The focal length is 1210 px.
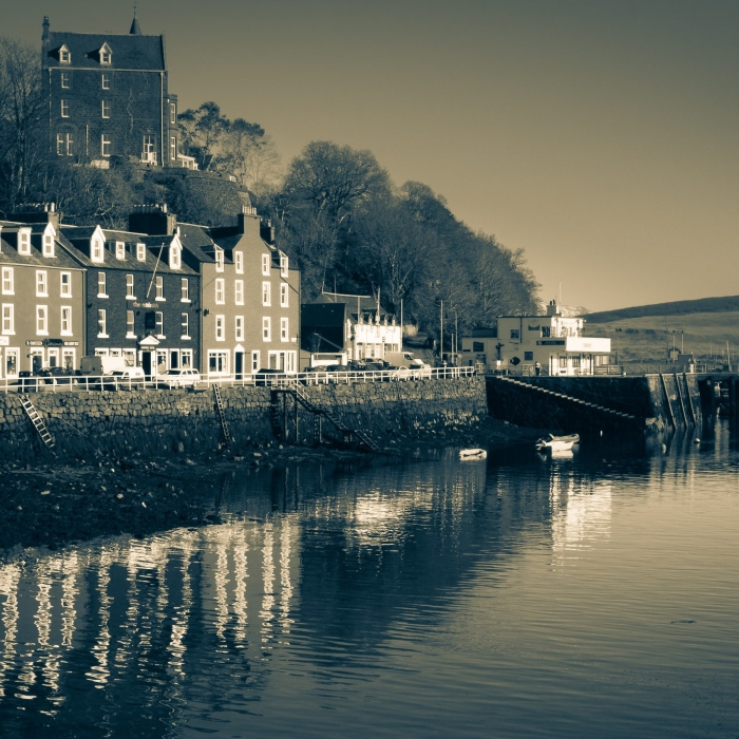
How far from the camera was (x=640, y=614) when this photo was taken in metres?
29.5

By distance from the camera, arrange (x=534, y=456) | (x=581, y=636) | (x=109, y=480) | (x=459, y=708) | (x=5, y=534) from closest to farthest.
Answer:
(x=459, y=708), (x=581, y=636), (x=5, y=534), (x=109, y=480), (x=534, y=456)

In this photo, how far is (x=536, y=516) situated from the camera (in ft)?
149

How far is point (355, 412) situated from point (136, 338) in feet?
54.5

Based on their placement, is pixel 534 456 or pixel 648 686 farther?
pixel 534 456

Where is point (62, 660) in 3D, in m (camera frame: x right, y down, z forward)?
(-6.35, 6.02, 25.08)

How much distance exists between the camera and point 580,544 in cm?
3959

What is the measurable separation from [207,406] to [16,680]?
3805 centimetres

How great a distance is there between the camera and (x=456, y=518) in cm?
4444

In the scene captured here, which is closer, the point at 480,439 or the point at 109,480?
the point at 109,480

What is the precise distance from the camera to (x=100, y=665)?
24.9 metres

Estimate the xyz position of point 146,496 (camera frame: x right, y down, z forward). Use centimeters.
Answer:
(-803, 457, 4353)

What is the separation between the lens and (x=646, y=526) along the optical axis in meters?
43.7

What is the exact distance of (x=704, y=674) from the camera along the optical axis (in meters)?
24.9

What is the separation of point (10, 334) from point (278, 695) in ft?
166

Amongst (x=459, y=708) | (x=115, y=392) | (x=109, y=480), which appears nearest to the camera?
(x=459, y=708)

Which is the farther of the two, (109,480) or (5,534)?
(109,480)

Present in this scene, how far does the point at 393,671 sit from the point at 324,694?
1970 millimetres

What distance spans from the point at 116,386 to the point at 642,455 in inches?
1290

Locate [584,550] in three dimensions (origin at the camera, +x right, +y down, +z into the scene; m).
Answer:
(6.81, 5.74, 38.38)

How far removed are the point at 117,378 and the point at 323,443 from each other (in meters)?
12.0

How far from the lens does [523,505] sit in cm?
4881

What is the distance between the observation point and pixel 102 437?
5466cm
